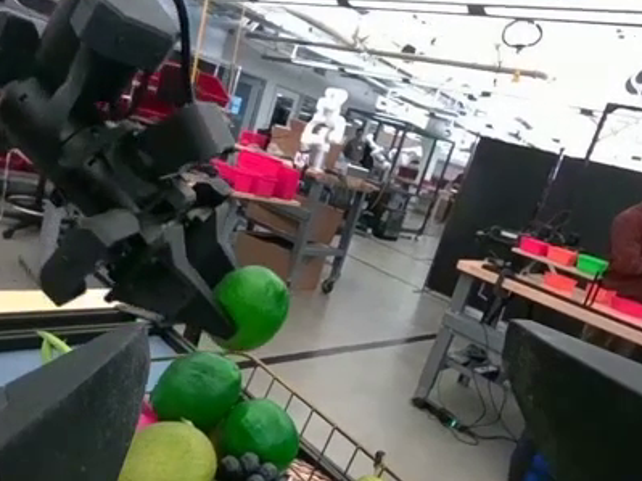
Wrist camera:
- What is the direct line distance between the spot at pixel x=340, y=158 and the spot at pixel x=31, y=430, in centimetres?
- 345.8 cm.
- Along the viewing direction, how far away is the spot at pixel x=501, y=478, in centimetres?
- 221.9 cm.
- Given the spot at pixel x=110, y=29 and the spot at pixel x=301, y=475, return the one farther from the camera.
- The spot at pixel x=301, y=475.
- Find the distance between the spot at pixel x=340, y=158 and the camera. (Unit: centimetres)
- 347.0 cm.
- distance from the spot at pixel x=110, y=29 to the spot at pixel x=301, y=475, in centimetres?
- 46.5 cm.
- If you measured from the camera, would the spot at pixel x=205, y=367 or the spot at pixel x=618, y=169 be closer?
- The spot at pixel x=205, y=367.
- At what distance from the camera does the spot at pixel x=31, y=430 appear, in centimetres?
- 6.2 cm.
